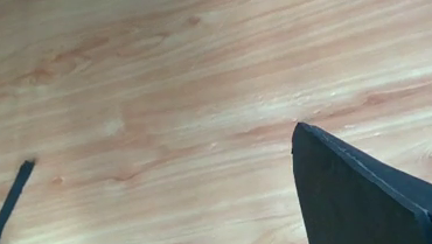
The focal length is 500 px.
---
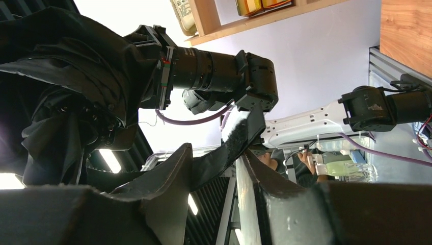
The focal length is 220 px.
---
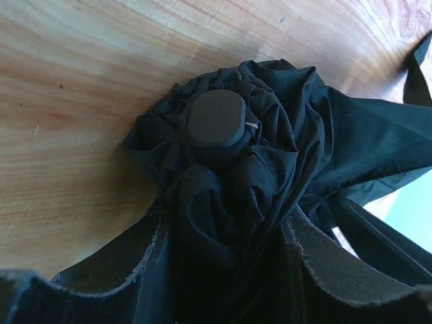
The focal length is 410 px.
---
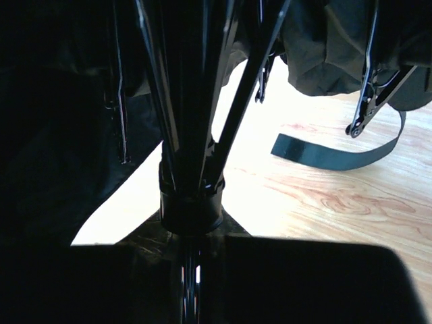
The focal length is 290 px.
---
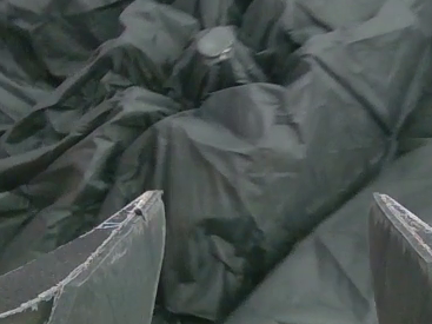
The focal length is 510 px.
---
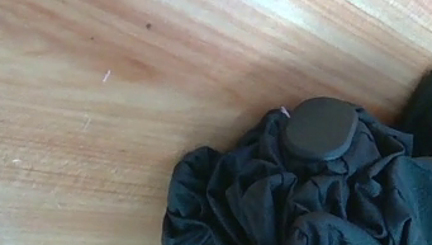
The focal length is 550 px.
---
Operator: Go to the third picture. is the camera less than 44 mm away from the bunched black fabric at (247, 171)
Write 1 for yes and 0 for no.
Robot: 0
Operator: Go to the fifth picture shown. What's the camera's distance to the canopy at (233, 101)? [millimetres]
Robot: approximately 262 mm
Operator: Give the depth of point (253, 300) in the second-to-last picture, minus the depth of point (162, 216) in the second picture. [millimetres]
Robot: 184 mm
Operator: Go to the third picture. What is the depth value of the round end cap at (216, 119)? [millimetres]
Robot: approximately 112 mm
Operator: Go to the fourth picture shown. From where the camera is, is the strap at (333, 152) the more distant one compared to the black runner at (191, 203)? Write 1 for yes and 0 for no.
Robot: 1
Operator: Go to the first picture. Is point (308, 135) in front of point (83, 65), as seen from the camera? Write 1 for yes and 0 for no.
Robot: 1
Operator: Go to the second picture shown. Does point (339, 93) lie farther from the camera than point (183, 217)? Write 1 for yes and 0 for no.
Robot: 1
